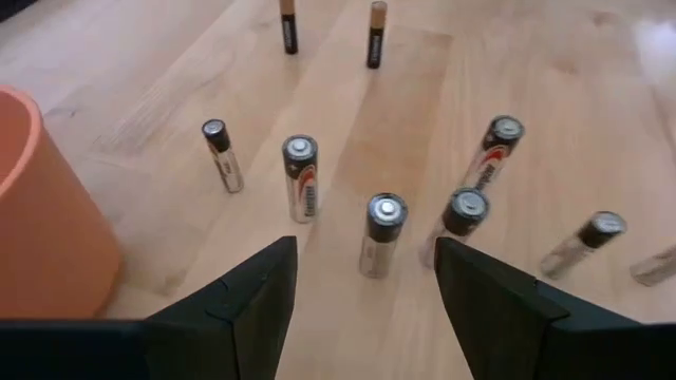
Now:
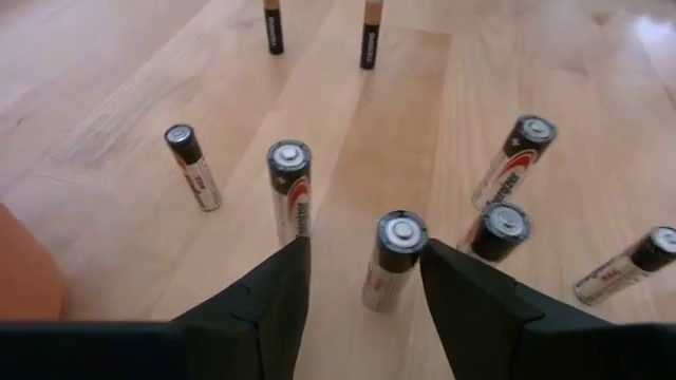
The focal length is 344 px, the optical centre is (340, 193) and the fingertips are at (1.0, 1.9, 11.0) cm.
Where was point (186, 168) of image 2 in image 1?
[217, 155]
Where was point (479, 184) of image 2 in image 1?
[465, 173]
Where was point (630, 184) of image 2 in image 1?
[602, 176]
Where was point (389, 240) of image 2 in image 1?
[376, 215]
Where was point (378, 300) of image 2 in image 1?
[371, 267]
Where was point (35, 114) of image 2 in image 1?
[86, 107]
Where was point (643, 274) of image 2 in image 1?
[590, 251]
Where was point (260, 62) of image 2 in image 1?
[277, 61]
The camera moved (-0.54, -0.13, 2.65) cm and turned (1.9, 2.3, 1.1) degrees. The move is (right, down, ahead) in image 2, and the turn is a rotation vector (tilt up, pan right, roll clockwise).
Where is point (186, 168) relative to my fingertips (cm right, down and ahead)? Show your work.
Same point in image 1: (217, 155)
Lens distortion: small
Corrected for the turn = (217, 155) rotated by (-1.9, -2.3, -1.1) degrees = (201, 169)
Parallax in x = 201 − 186 = 15 px
Pixels from centre = 201 − 340 = -139 px
Depth = (focal length × move right − pixels from centre × move ahead) ÷ parallax = (344 × (-0.54) − (-139) × 2.65) ÷ 15 = (-185.76 − (-368.35)) ÷ 15 = 182.59 ÷ 15 = 12.2 cm
Right of the camera = (x − centre x) × depth ÷ focal length = (186 − 340) × 12.2 ÷ 344 = -5.5 cm
Down from the camera = (y − centre y) × depth ÷ focal length = (168 − 193) × 12.2 ÷ 344 = -0.9 cm
Offset = (right, down, depth) − fingertips = (-5.5, -0.9, 12.2) − (1.0, 1.9, 11.0) = (-6.5, -2.8, 1.2) cm
Between the fingers? no
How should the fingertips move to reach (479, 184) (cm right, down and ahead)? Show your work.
Same point in image 1: (465, 173)
Lens distortion: small
Corrected for the turn = (465, 173) rotated by (-1.9, -2.3, -1.1) degrees = (449, 182)
Parallax in x = 449 − 479 = -30 px
Pixels from centre = 449 − 340 = 109 px
Depth = (focal length × move right − pixels from centre × move ahead) ÷ parallax = (344 × (-0.54) − 109 × 2.65) ÷ (-30) = (-185.76 − 288.85) ÷ (-30) = -474.61 ÷ (-30) = 15.8 cm
Right of the camera = (x − centre x) × depth ÷ focal length = (479 − 340) × 15.8 ÷ 344 = 6.4 cm
Down from the camera = (y − centre y) × depth ÷ focal length = (184 − 193) × 15.8 ÷ 344 = -0.4 cm
Offset = (right, down, depth) − fingertips = (6.4, -0.4, 15.8) − (1.0, 1.9, 11.0) = (5.4, -2.3, 4.8) cm
Between the fingers? no
